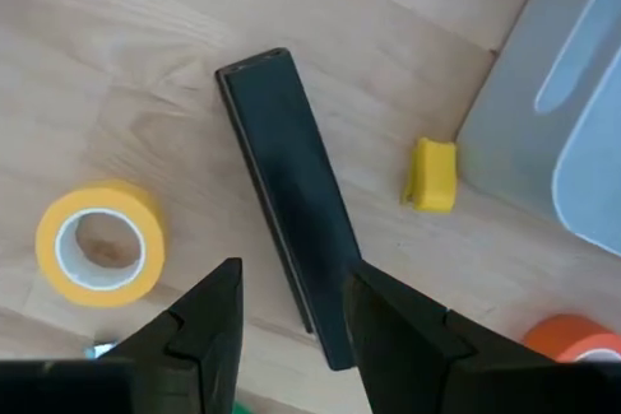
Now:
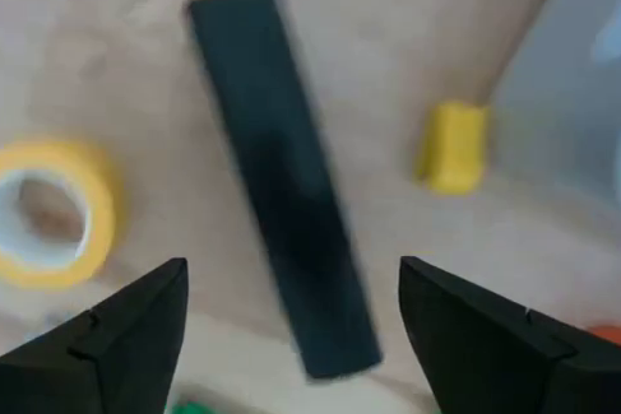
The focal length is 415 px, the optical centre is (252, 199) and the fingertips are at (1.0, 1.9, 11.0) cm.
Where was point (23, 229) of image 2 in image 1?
[85, 257]
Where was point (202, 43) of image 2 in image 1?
[234, 101]
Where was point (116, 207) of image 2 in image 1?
[164, 234]
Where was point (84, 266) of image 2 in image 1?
[140, 285]
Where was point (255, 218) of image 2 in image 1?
[278, 236]
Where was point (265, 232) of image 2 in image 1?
[291, 249]
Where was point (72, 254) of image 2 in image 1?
[129, 275]
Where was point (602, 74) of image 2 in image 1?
[539, 123]
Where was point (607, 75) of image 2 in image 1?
[542, 126]
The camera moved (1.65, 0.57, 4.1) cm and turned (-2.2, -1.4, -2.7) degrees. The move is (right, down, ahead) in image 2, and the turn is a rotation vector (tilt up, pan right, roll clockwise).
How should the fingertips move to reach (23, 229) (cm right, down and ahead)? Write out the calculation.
Same point in image 1: (85, 257)
Lens distortion: small
With the camera's turn undone = (85, 257) rotated by (2.2, 1.4, 2.7) degrees = (95, 233)
Disparity in x = 95 - 23 = 72 px
Pixels from centre = 95 - 252 = -157 px
Depth = (focal length * move right - pixels from centre * move ahead) / disparity = (415 * 1.65 - (-157) * 4.1) / 72 = (684.75 - (-643.7)) / 72 = 1328.45 / 72 = 18.5 cm
Right of the camera = (x - centre x) * depth / focal length = (23 - 252) * 18.5 / 415 = -10.2 cm
Down from the camera = (y - centre y) * depth / focal length = (229 - 199) * 18.5 / 415 = 1.3 cm
From the fingertips = (right, down, depth) - fingertips = (-10.2, 1.3, 18.5) - (1.0, 1.9, 11.0) = (-11.2, -0.6, 7.5) cm
Would closing now pinch that exact spot? no
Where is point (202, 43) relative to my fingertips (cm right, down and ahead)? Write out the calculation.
Same point in image 1: (234, 101)
Lens distortion: small
With the camera's turn undone = (234, 101) rotated by (2.2, 1.4, 2.7) degrees = (249, 84)
Disparity in x = 249 - 202 = 47 px
Pixels from centre = 249 - 252 = -3 px
Depth = (focal length * move right - pixels from centre * move ahead) / disparity = (415 * 1.65 - (-3) * 4.1) / 47 = (684.75 - (-12.3)) / 47 = 697.05 / 47 = 14.8 cm
Right of the camera = (x - centre x) * depth / focal length = (202 - 252) * 14.8 / 415 = -1.8 cm
Down from the camera = (y - centre y) * depth / focal length = (43 - 199) * 14.8 / 415 = -5.6 cm
From the fingertips = (right, down, depth) - fingertips = (-1.8, -5.6, 14.8) - (1.0, 1.9, 11.0) = (-2.8, -7.5, 3.8) cm
Would closing now pinch that exact spot? no
